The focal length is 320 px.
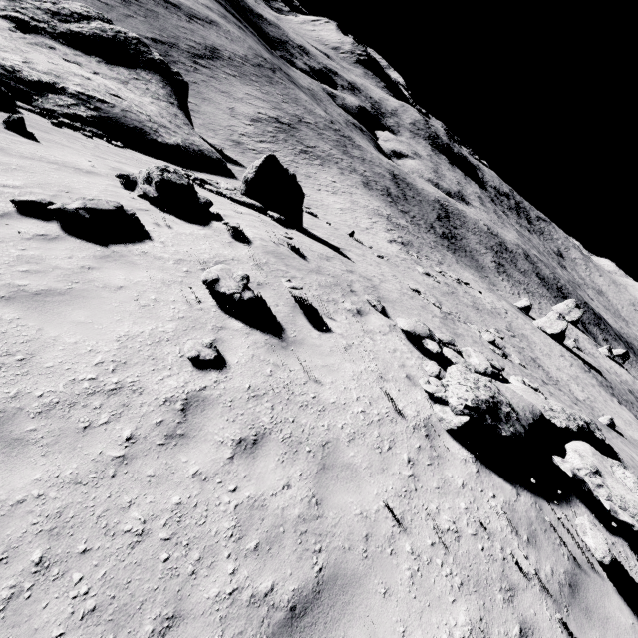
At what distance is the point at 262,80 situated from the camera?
65250 mm

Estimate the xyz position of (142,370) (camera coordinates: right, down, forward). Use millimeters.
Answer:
(-2665, 773, 4805)

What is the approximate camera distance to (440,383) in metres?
6.80

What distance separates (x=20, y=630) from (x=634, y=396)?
56456 mm

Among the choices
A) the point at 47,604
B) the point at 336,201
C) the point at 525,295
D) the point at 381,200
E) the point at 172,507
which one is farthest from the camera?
the point at 525,295

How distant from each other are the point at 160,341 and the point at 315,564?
3982 mm

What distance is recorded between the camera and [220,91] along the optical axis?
1976 inches

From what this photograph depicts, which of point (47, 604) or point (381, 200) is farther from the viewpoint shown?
point (381, 200)

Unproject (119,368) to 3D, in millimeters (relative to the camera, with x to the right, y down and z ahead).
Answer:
(-2944, 727, 4699)

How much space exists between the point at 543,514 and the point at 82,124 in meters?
25.2

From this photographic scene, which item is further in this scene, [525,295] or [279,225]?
[525,295]

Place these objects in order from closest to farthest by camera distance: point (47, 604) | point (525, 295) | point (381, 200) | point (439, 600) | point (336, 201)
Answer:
point (47, 604) → point (439, 600) → point (336, 201) → point (381, 200) → point (525, 295)

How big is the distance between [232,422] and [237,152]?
39780 mm

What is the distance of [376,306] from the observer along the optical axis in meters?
9.82

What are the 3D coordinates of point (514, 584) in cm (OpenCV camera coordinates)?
(268, 363, 436)

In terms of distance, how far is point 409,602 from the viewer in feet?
12.7

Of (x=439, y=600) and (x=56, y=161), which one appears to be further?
(x=56, y=161)

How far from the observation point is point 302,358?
643cm

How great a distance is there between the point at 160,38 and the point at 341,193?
132ft

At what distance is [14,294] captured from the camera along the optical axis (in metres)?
5.11

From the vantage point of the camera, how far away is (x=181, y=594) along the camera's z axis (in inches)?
128

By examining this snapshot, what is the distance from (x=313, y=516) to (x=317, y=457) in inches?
31.5

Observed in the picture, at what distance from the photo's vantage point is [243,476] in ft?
14.0
